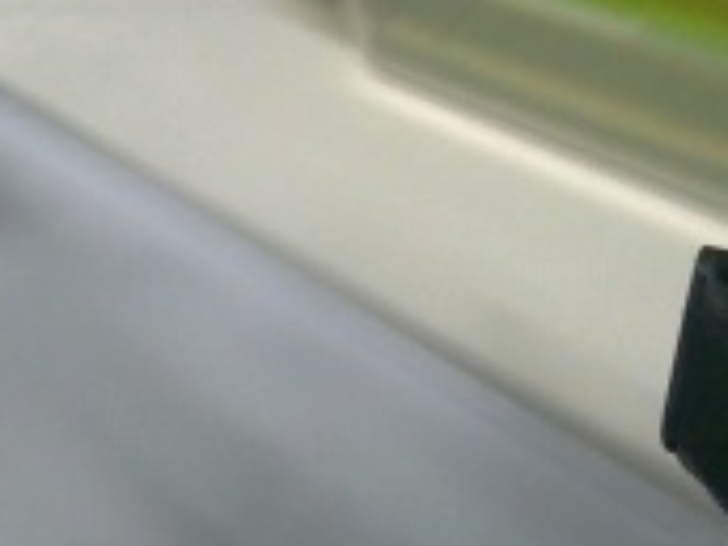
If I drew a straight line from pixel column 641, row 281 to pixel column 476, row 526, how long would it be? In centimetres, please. 5.9 cm
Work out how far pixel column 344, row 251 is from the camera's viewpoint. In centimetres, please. 20.0 cm
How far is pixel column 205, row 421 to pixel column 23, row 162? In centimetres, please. 10.0 cm
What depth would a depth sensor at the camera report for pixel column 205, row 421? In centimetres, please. 19.1 cm
